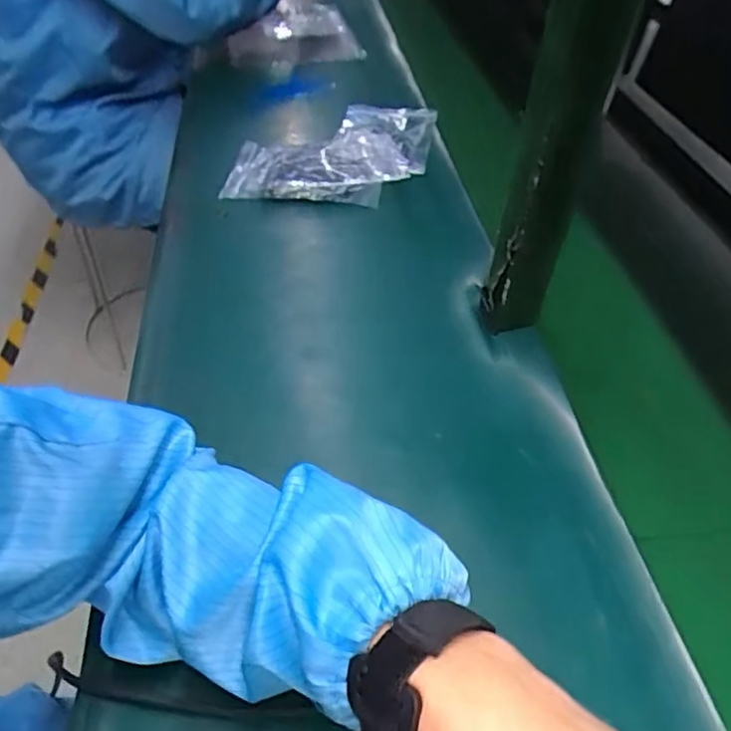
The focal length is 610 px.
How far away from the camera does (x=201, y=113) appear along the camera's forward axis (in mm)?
1207

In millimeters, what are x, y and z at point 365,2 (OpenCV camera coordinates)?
(1, -898, 1503)

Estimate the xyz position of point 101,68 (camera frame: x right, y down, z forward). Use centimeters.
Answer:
(-48.2, -54.2, 110.9)

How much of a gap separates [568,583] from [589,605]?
1.9 centimetres

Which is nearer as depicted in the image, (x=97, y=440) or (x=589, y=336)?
(x=97, y=440)

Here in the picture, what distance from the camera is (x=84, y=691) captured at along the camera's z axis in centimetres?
34.9

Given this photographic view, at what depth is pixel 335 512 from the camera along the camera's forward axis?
10.14 inches

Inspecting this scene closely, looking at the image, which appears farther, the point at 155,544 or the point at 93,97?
the point at 93,97

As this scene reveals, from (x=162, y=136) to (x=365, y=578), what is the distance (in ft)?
3.694

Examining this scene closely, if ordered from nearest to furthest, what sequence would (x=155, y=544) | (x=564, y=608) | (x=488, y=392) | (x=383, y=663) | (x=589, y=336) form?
(x=383, y=663), (x=155, y=544), (x=564, y=608), (x=488, y=392), (x=589, y=336)

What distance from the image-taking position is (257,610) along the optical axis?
0.258m

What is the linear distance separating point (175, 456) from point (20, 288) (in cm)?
177.2

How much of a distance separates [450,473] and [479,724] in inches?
10.75

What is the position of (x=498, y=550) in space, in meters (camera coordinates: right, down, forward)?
(0.096, 0.133, 0.437)

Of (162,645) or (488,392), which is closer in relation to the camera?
(162,645)

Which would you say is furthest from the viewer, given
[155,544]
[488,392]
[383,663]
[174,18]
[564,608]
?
[174,18]

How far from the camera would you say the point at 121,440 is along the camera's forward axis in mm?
324

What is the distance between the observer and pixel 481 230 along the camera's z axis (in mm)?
700

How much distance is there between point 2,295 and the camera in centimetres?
182.4

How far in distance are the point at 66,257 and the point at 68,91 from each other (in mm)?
787

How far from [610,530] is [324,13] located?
1.302 m

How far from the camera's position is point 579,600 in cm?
39.8

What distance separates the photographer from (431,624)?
0.790 ft
